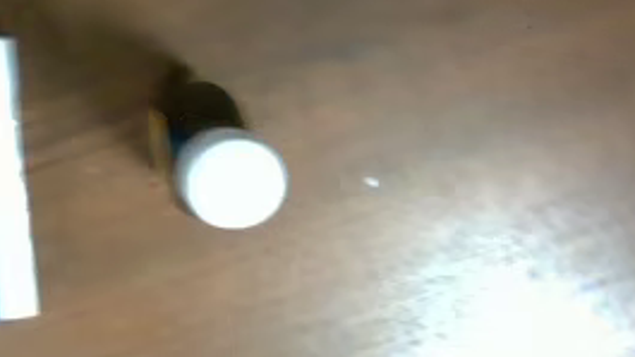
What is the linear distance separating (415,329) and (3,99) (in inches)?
9.05

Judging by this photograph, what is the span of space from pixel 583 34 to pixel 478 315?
14.3 centimetres

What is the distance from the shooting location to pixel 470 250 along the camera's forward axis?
1.329ft

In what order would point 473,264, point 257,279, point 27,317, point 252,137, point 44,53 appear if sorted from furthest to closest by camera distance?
point 473,264
point 257,279
point 27,317
point 44,53
point 252,137

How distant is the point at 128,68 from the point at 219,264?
10.2 cm

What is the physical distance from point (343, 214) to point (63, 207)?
132 millimetres

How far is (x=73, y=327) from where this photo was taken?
353 millimetres

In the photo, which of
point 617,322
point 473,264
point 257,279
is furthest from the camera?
point 617,322

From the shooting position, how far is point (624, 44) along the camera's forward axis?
40.6 centimetres

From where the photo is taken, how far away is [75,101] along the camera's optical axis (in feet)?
1.087

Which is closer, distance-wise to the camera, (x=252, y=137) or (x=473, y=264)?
(x=252, y=137)

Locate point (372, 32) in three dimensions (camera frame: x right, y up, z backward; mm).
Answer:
(23, 67, -367)

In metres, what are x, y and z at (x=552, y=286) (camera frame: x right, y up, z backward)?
(0.113, -0.054, -0.423)

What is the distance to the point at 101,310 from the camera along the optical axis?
0.355 meters

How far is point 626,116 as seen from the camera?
0.415m

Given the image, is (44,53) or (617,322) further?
(617,322)

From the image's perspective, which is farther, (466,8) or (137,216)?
(466,8)

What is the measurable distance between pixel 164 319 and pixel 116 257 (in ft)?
0.128

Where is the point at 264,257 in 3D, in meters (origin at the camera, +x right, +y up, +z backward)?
(-0.026, -0.037, -0.374)

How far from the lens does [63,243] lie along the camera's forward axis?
343 millimetres

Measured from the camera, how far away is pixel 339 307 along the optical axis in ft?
1.284

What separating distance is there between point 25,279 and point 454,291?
0.209 m

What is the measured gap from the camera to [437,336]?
1.346 feet
